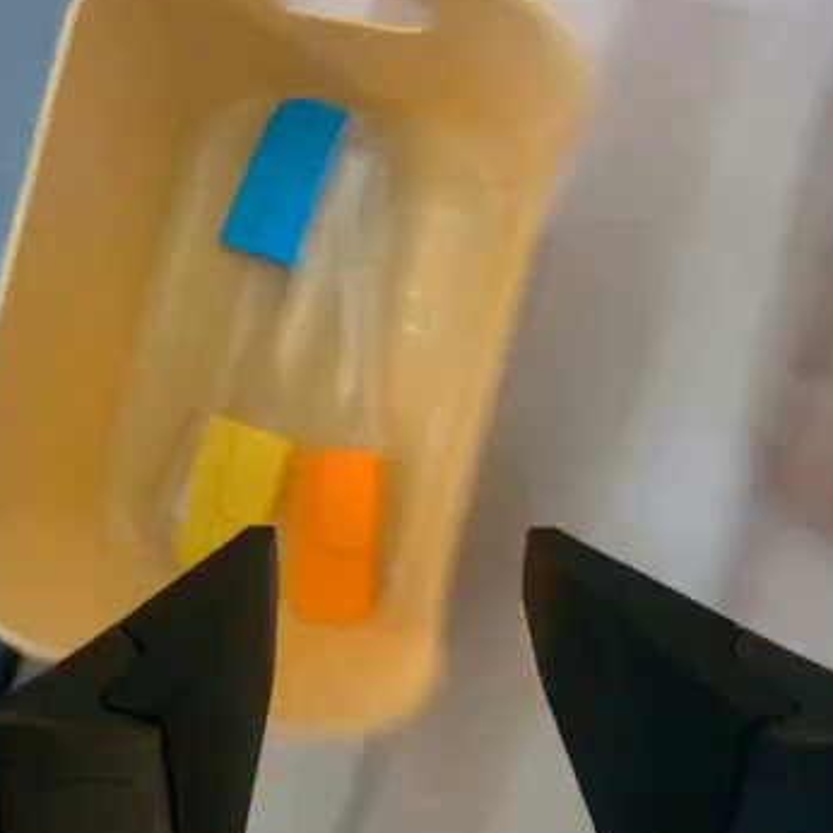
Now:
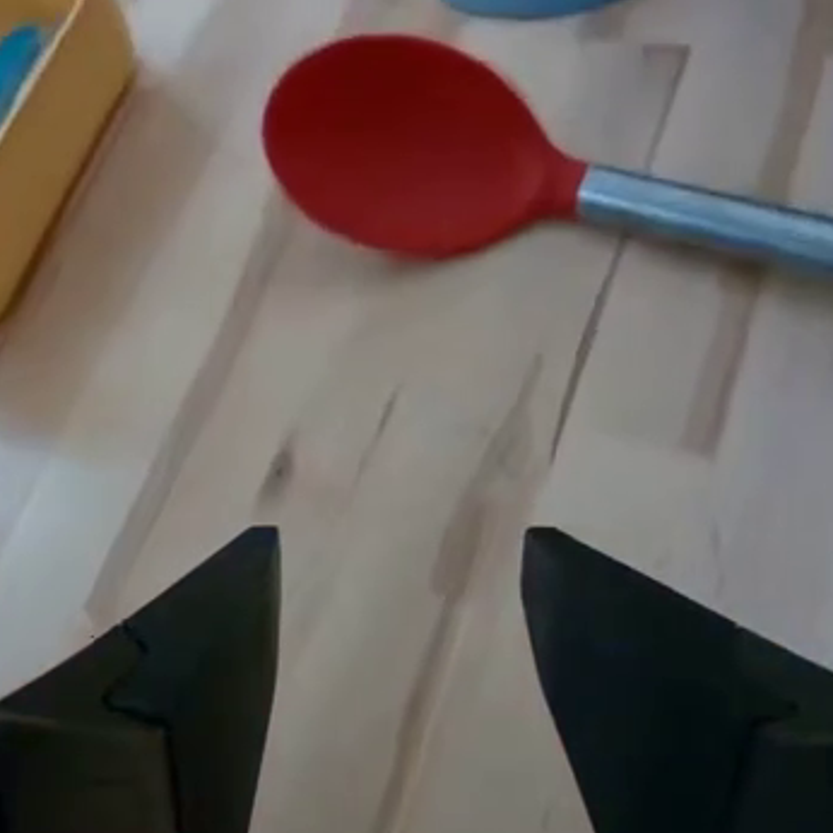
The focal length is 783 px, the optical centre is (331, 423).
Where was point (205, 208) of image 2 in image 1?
[659, 444]
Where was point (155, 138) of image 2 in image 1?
[561, 323]
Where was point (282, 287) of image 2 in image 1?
[781, 568]
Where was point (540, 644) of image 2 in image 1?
on the gripper
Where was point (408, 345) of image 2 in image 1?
out of view
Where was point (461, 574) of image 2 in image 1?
out of view
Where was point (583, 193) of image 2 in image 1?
out of view
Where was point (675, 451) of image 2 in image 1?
out of view
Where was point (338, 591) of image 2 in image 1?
out of view
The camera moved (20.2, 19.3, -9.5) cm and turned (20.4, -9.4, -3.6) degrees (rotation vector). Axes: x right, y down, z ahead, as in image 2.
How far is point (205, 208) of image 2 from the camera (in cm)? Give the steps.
Match in image 1: (659, 444)
Lens distortion: small
With the camera's turn undone = (659, 444) rotated by (-20.4, 9.4, 3.6) degrees = (850, 786)
Shift in x = 850 - 205 = 645 px
Pixels from centre = 850 - 331 = 519 px
Depth = (focal length * move right - pixels from centre * move ahead) / shift = (783 * 20.2 - 519 * (-9.5)) / 645 = (15816.6 - (-4930.5)) / 645 = 20747.1 / 645 = 32.2 cm
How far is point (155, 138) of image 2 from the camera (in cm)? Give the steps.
Match in image 1: (561, 323)
Lens distortion: small
With the camera's turn undone = (561, 323) rotated by (-20.4, 9.4, 3.6) degrees = (715, 629)
Shift in x = 715 - 155 = 560 px
Pixels from centre = 715 - 331 = 384 px
Depth = (focal length * move right - pixels from centre * move ahead) / shift = (783 * 20.2 - 384 * (-9.5)) / 560 = (15816.6 - (-3648)) / 560 = 19464.6 / 560 = 34.8 cm
